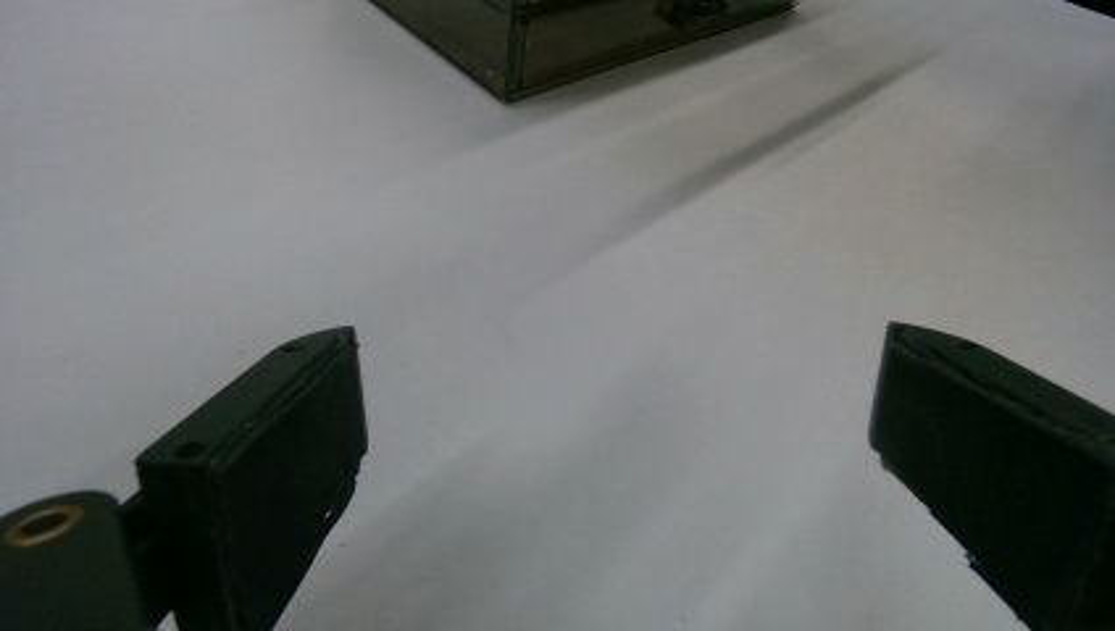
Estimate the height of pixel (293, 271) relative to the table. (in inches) Its height is 0 in.
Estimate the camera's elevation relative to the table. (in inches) The camera is at 5 in.
